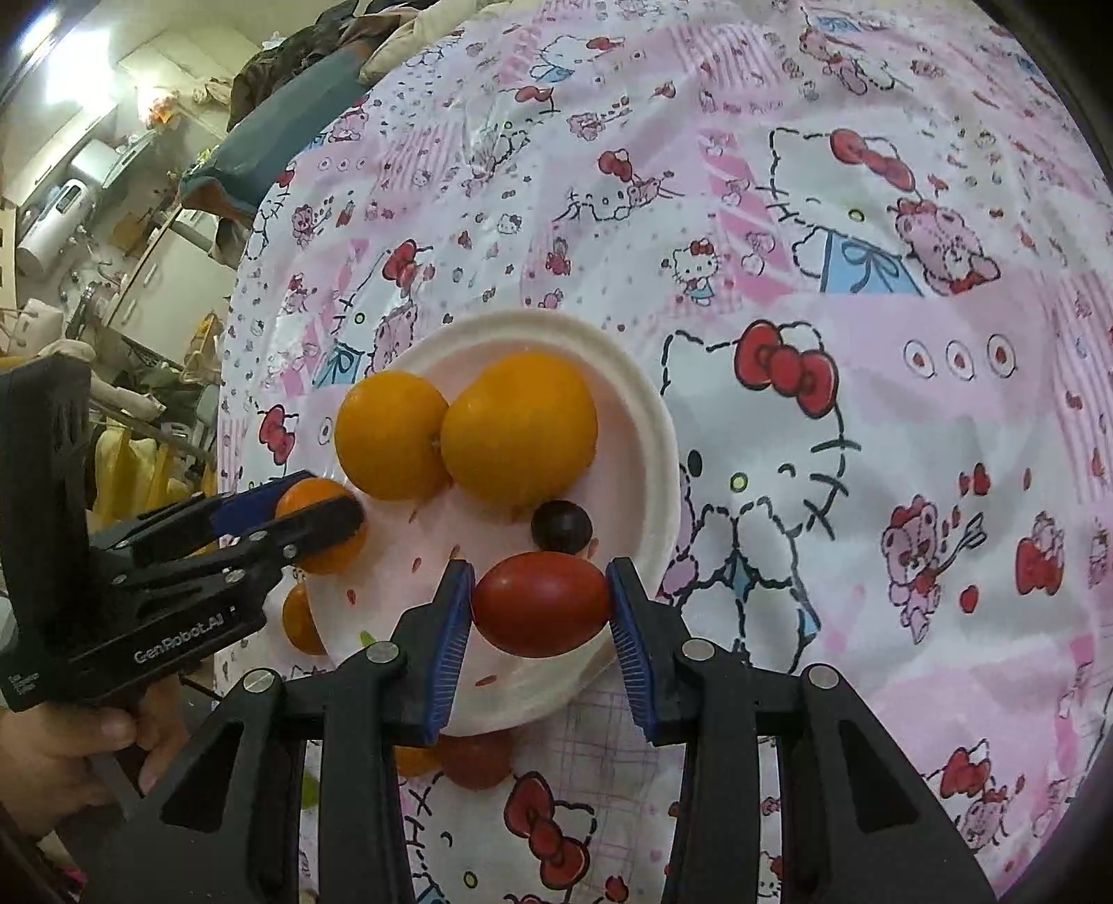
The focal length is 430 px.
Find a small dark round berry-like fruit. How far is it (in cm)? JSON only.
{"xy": [562, 526], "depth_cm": 16.7}
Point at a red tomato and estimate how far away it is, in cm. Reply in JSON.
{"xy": [539, 603], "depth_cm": 10.5}
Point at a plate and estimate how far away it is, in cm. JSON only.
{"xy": [627, 491], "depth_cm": 16.0}
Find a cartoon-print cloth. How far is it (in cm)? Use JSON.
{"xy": [840, 230], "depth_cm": 13.9}
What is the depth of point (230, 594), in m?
0.10
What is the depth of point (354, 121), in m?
0.35
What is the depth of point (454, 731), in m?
0.14
